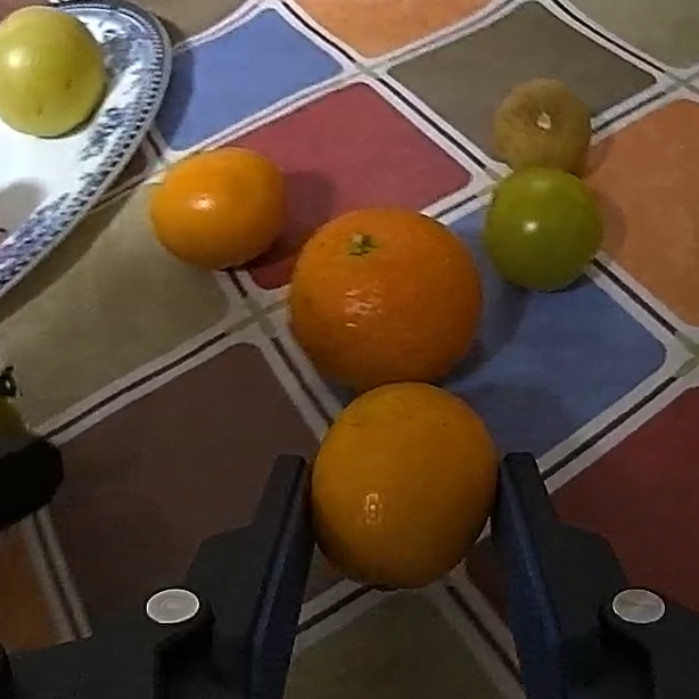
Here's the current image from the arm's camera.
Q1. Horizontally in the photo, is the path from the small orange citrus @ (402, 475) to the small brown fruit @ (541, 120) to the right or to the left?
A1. Right

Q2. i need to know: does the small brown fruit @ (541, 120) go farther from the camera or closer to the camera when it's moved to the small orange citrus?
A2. Closer

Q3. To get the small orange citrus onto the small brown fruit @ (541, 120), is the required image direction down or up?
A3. Up

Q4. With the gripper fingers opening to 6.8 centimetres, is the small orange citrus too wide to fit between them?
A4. No

